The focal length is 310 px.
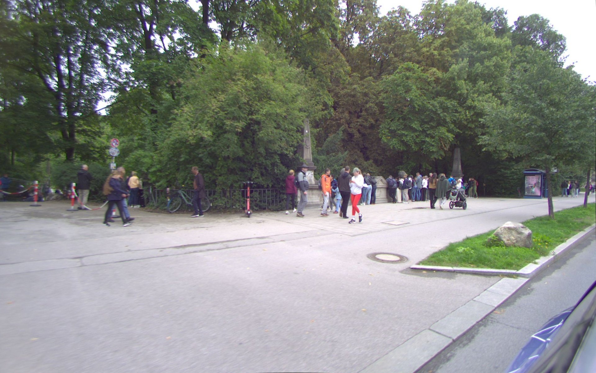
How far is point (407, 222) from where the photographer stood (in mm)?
9955

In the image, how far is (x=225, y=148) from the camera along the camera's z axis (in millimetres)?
11426

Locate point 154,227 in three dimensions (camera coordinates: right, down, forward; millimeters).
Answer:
(-3705, 1142, 8175)

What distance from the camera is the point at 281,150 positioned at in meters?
13.1

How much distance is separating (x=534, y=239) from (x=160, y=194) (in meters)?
12.6

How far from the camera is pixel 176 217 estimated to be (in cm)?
1043

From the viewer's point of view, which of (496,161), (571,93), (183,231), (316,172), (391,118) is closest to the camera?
(183,231)

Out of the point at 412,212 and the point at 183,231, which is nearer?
the point at 183,231

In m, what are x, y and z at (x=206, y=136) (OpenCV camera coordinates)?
(-3.34, -1.72, 11.83)

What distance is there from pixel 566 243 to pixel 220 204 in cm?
1083

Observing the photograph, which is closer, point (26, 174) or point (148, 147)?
point (148, 147)

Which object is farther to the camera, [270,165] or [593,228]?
[270,165]

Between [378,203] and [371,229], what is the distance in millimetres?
8671

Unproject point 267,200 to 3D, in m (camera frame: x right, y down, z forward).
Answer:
(-1.16, 0.72, 13.25)

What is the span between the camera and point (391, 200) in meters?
19.1

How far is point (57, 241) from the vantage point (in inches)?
249

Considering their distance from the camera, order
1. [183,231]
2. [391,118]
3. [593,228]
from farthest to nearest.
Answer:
[391,118], [593,228], [183,231]

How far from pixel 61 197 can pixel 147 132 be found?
8849 millimetres

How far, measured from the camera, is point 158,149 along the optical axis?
1311cm

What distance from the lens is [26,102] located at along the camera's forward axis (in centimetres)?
2183

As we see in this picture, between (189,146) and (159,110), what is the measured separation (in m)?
4.26

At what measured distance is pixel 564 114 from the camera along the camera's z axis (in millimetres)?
10248

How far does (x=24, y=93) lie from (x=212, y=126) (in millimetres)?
15167
